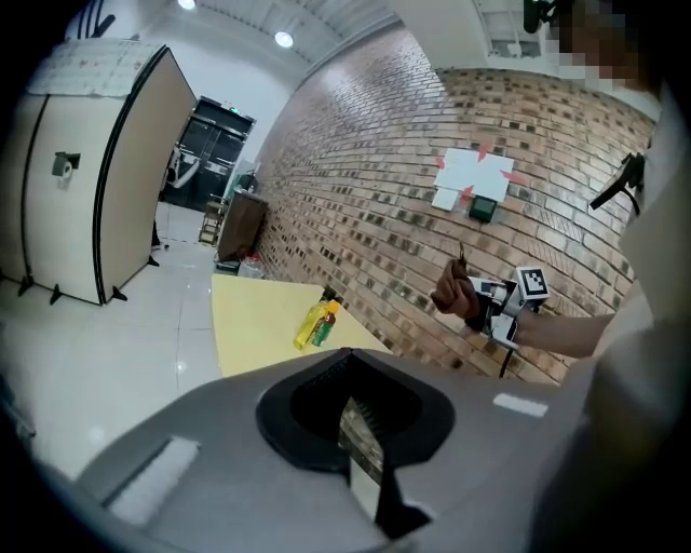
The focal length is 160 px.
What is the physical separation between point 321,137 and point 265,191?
1.44m

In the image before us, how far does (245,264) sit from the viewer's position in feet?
5.13

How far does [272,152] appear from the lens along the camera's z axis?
2.71 m

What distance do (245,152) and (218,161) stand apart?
31.99 inches

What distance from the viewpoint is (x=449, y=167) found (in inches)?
22.71

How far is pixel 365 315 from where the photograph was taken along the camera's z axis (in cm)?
78.1

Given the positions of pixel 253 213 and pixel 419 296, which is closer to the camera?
pixel 419 296

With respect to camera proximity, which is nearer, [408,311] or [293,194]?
[408,311]

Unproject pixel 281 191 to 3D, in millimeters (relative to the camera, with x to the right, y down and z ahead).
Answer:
(-826, -997, 1823)

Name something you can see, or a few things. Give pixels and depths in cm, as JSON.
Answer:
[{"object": "yellow bottle", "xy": [314, 322], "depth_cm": 44.8}]

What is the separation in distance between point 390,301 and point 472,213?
0.49m

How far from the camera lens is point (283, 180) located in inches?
72.96

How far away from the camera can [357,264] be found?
860 millimetres

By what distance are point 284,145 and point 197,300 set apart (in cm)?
268.8

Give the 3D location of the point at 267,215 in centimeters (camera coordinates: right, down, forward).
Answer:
(-109.6, -76.8, 202.0)

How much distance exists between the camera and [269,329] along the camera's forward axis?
0.47m

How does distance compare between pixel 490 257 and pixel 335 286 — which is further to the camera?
pixel 335 286

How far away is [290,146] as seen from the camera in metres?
2.00
